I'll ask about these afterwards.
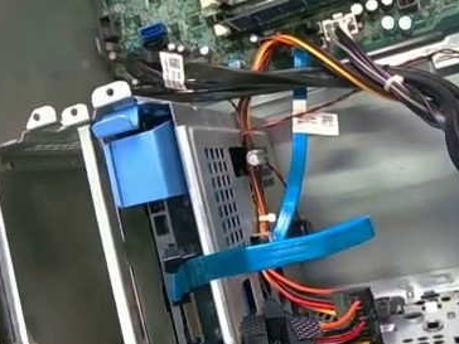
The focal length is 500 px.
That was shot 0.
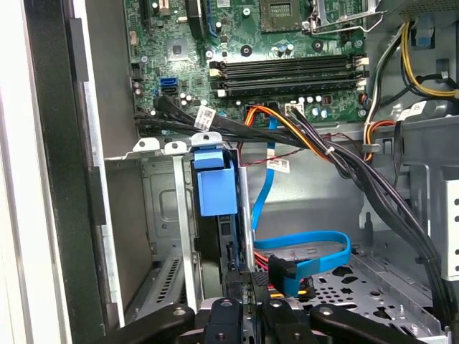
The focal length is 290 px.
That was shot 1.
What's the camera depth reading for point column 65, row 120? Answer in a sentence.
The image puts point column 65, row 120 at a depth of 5.6 in.
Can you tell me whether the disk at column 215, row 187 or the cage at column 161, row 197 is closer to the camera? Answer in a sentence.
The disk at column 215, row 187 and the cage at column 161, row 197 differ in depth, and the closer of them is the disk.
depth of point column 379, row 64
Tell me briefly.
The depth of point column 379, row 64 is 11.7 in.
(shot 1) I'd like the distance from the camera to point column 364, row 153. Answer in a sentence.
Point column 364, row 153 lies at roughly 11.6 in from the camera.
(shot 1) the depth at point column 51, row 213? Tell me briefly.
Point column 51, row 213 sits 5.8 in from the camera.
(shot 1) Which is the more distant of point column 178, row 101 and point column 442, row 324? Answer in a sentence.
Of the pair point column 178, row 101 and point column 442, row 324, the one farther out is point column 178, row 101.
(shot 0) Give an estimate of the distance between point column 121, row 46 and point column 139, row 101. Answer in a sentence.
The 3D distance between point column 121, row 46 and point column 139, row 101 comes to 7.0 in.
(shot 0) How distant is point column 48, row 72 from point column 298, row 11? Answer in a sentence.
The real-world distance between point column 298, row 11 and point column 48, row 72 is approximately 6.0 in.
